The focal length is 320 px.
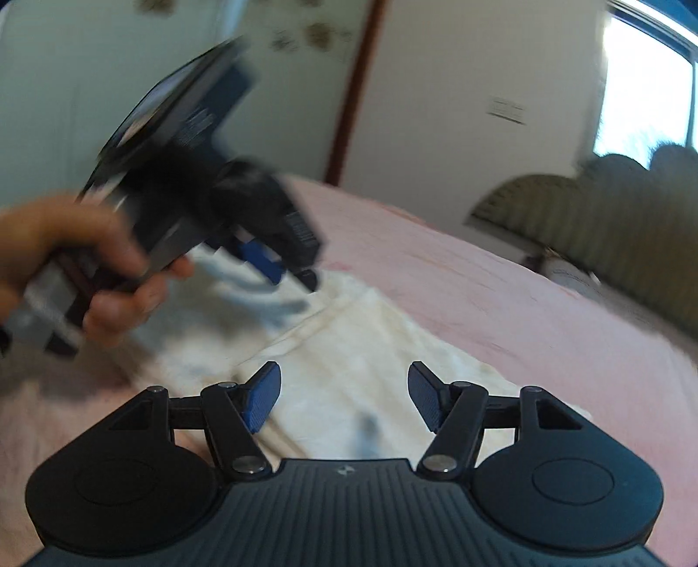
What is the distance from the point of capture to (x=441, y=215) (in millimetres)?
1526

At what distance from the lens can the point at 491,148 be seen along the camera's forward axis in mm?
1304

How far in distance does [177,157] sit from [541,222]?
4.828 ft

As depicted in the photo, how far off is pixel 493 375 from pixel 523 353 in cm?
9.3

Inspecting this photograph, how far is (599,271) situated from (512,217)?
485 mm

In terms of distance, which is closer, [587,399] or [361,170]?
[587,399]

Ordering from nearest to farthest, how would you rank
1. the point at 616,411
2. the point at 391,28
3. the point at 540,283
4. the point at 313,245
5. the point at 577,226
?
the point at 313,245
the point at 616,411
the point at 540,283
the point at 577,226
the point at 391,28

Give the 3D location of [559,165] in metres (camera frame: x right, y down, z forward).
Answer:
(0.951, -0.572, 1.154)

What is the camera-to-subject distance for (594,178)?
104.8 centimetres

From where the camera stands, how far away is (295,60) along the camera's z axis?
111.5 centimetres

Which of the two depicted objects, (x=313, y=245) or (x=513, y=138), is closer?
(x=313, y=245)

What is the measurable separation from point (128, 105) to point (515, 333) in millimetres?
1111

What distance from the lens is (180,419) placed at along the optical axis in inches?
3.16

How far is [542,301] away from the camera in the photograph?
52.5 cm

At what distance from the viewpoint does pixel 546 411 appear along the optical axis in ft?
0.242

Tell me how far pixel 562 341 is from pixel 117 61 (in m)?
1.233

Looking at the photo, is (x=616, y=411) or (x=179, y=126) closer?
(x=179, y=126)

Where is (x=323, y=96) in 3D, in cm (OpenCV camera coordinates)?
(-12.0, -95.3, 137.1)

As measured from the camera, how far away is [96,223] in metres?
0.129

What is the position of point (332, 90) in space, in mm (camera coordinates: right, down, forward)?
(-80, -1006, 1397)

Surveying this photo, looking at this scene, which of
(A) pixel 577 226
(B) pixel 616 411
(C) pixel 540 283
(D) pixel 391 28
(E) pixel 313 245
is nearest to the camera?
(E) pixel 313 245

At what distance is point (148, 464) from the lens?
0.161ft

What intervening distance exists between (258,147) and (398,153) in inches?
28.73
